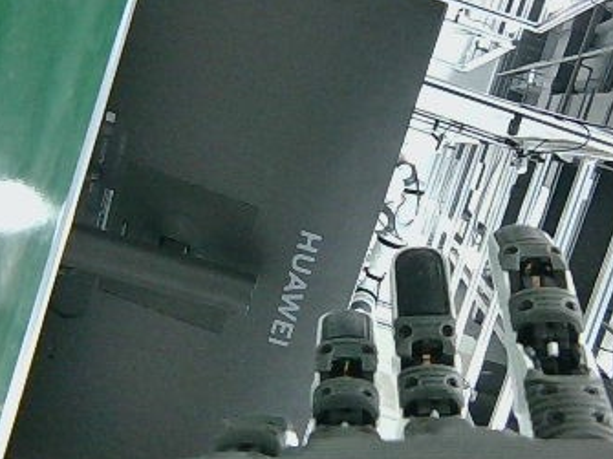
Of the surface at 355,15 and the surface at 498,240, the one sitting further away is the surface at 355,15.
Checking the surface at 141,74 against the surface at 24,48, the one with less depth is the surface at 24,48.
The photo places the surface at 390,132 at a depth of 0.695 m.
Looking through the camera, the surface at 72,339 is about 0.790 m away.
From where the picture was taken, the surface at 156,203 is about 0.747 m away.
